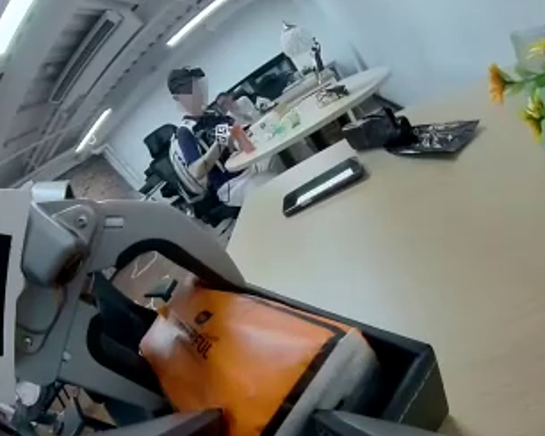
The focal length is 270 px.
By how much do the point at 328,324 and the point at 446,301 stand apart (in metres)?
0.16

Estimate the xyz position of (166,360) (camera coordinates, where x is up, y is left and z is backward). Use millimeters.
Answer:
(-82, 64, -137)

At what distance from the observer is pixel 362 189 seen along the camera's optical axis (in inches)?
16.92

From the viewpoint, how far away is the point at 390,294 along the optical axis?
0.782 feet

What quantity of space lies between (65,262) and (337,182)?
0.43 m

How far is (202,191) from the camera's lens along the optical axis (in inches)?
79.31

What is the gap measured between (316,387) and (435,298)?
178 millimetres

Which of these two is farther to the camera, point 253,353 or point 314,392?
point 253,353

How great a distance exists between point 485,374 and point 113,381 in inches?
9.69

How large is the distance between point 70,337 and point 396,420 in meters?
0.17

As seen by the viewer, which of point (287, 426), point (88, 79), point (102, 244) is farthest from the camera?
point (88, 79)

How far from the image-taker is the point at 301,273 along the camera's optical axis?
1.141 ft

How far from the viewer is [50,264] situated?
9.0cm

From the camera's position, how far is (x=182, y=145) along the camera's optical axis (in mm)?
1835

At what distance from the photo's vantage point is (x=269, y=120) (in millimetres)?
1309

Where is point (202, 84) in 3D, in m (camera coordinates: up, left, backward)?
(0.931, 0.472, -1.799)

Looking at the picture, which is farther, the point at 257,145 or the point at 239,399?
the point at 257,145

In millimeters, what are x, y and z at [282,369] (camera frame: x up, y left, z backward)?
(-57, -4, -90)

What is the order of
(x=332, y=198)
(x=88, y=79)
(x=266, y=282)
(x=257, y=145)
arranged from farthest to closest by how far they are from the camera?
1. (x=88, y=79)
2. (x=257, y=145)
3. (x=332, y=198)
4. (x=266, y=282)

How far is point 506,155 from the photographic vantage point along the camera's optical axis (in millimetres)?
291

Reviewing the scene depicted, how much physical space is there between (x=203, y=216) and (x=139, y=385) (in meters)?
2.00

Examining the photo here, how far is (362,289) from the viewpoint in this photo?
266 millimetres

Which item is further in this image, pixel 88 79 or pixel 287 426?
pixel 88 79
